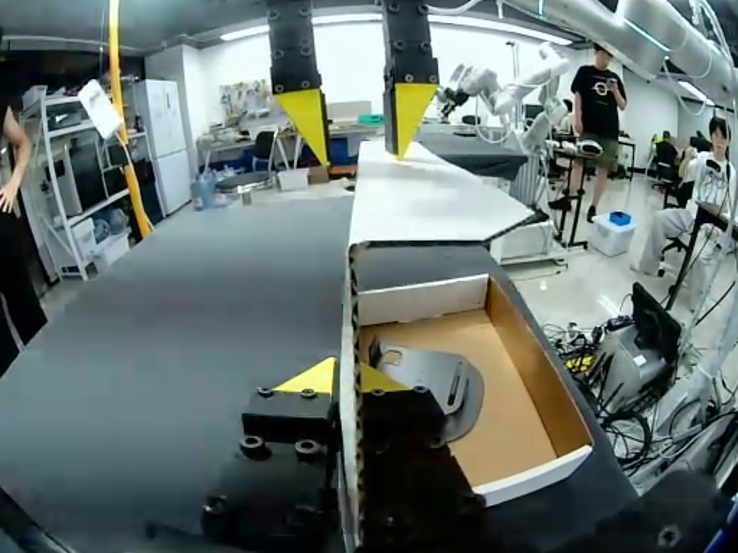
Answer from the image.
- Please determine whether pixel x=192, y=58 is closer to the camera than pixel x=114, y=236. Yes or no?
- no
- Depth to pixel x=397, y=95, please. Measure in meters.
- 0.12 m
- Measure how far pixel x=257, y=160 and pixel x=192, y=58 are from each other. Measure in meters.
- 3.87 m
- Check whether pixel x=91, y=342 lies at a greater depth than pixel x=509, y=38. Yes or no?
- no
